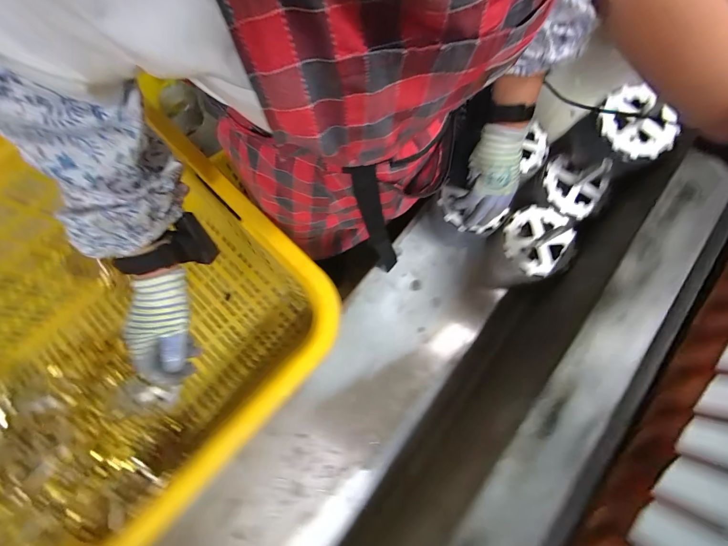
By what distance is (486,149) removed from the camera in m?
0.46

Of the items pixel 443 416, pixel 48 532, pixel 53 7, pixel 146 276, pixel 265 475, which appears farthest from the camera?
pixel 48 532

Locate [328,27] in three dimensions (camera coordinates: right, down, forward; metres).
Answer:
(-0.019, -0.130, 0.165)

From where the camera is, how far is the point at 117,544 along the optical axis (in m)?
0.37

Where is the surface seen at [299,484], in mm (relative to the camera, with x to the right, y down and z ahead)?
(-106, 347, 511)

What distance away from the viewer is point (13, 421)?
710 mm

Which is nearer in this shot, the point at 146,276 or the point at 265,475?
the point at 146,276

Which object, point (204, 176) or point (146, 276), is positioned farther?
point (204, 176)

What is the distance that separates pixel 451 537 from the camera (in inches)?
14.15

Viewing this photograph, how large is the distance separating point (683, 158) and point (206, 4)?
0.65 m

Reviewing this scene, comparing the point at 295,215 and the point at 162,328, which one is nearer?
the point at 162,328

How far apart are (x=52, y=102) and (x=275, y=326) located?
2.095ft

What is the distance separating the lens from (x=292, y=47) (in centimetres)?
17.0

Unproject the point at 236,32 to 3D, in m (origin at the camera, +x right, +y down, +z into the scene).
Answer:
(-0.065, -0.122, 0.158)

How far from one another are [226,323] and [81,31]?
0.72m

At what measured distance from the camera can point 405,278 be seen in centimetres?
59.9

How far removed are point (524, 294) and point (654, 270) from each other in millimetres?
192

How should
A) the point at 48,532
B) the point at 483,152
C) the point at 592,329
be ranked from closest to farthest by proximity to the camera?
1. the point at 592,329
2. the point at 483,152
3. the point at 48,532

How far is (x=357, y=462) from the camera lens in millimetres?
510

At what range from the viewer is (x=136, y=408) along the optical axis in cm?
72.0

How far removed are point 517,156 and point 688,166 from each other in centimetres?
25.4

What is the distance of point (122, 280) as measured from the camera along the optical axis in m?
0.78

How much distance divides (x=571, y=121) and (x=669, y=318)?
48.4 centimetres
